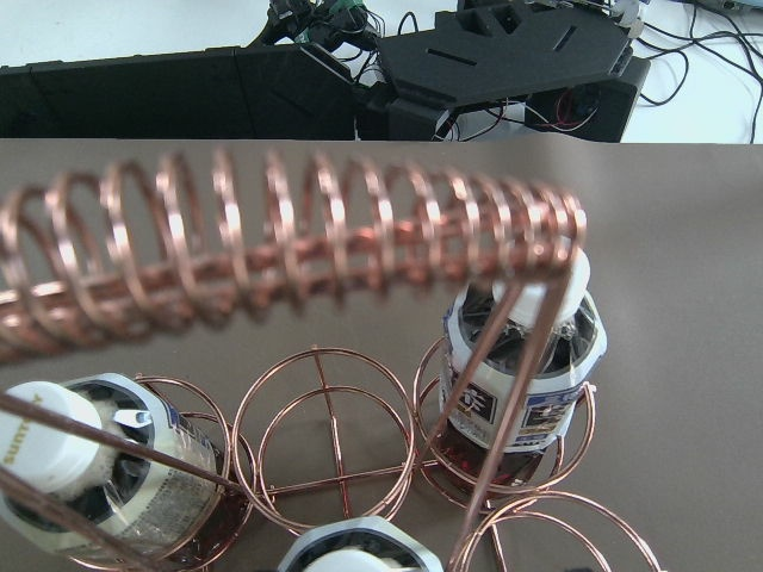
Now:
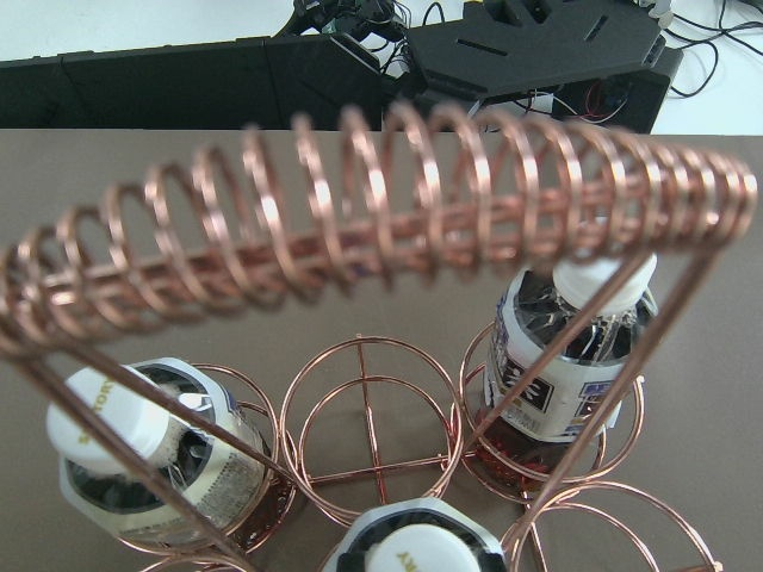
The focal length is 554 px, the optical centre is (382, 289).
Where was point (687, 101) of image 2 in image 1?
[658, 110]
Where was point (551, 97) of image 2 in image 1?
[523, 105]
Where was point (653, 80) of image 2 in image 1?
[621, 89]
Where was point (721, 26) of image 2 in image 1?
[692, 36]
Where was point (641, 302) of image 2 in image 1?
[580, 312]
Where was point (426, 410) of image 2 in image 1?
[388, 420]
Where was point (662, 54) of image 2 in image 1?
[629, 63]
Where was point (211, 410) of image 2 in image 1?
[150, 426]
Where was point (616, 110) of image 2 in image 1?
[587, 118]
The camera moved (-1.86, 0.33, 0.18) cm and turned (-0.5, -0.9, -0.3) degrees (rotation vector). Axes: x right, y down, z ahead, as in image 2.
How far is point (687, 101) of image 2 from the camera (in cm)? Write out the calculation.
In image 1: (658, 110)
Lens distortion: small
Corrected for the turn = (658, 110) rotated by (0.5, 0.9, 0.3) degrees = (671, 105)
Disparity in x = 671 - 687 = -16 px
Pixels from centre = 671 - 382 = 289 px
Depth = (focal length × move right - pixels from centre × move ahead) / disparity = (554 × (-1.86) - 289 × 0.18) / (-16) = (-1030.44 - 52.02) / (-16) = -1082.46 / (-16) = 67.7 cm
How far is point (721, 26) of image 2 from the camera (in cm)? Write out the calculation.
In image 1: (692, 36)
Lens distortion: small
Corrected for the turn = (692, 36) rotated by (0.5, 0.9, 0.3) degrees = (706, 29)
Disparity in x = 706 - 721 = -15 px
Pixels from centre = 706 - 382 = 324 px
Depth = (focal length × move right - pixels from centre × move ahead) / disparity = (554 × (-1.86) - 324 × 0.18) / (-15) = (-1030.44 - 58.32) / (-15) = -1088.76 / (-15) = 72.6 cm
